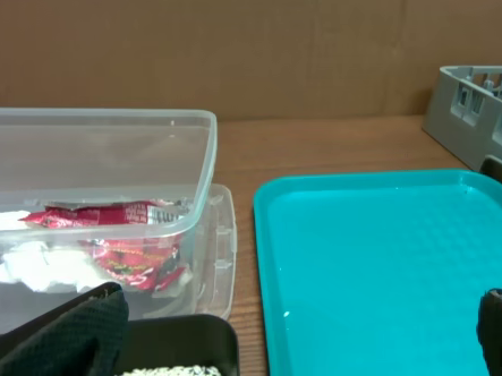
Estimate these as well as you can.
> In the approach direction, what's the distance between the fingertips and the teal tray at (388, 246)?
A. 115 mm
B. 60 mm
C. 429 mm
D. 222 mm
D
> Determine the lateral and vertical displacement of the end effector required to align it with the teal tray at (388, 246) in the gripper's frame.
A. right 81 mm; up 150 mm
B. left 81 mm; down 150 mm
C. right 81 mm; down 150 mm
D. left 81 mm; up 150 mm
C
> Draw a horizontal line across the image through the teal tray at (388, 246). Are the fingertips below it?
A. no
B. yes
B
